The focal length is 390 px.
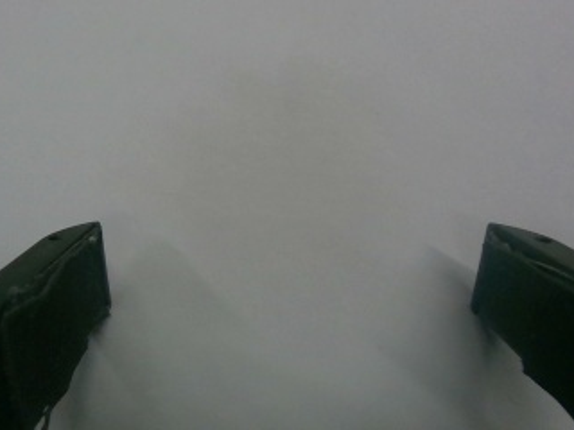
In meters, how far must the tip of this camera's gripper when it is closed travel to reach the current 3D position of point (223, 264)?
0.020

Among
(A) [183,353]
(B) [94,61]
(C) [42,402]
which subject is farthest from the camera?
(B) [94,61]

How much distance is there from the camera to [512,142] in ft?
0.442

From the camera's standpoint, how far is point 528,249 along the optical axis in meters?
0.075

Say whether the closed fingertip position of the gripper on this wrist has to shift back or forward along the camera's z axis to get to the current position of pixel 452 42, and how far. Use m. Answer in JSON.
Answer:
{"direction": "forward", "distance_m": 0.031}

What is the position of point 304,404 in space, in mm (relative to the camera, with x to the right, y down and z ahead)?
(4, 50, 103)

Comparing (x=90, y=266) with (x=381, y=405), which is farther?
(x=381, y=405)

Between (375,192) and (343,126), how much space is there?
0.025 meters

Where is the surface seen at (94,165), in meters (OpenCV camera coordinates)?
(-0.062, -0.016, 0.121)

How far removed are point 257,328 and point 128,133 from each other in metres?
0.076

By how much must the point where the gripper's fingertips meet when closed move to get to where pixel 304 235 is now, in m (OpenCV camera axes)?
(0.005, 0.000, 0.007)

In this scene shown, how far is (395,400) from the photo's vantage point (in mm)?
105

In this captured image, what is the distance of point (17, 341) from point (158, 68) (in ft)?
0.343

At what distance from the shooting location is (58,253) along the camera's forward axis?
7.1 centimetres

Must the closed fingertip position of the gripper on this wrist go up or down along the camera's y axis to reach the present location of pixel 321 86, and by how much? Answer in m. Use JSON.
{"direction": "up", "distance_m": 0.051}

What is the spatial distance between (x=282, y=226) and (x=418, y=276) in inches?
1.68

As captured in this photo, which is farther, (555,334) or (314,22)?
(314,22)

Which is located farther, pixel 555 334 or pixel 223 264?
pixel 223 264

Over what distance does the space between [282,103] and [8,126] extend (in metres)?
0.093

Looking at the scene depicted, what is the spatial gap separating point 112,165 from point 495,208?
12.2cm

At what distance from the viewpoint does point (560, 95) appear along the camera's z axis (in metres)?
0.141

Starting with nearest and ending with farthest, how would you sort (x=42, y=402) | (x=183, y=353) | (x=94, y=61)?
(x=42, y=402) → (x=183, y=353) → (x=94, y=61)

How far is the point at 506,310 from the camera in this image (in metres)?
0.079

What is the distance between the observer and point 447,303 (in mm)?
116

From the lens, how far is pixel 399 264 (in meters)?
0.119

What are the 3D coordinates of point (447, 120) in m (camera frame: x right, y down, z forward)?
(0.054, -0.032, 0.136)

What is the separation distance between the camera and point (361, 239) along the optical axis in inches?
4.76
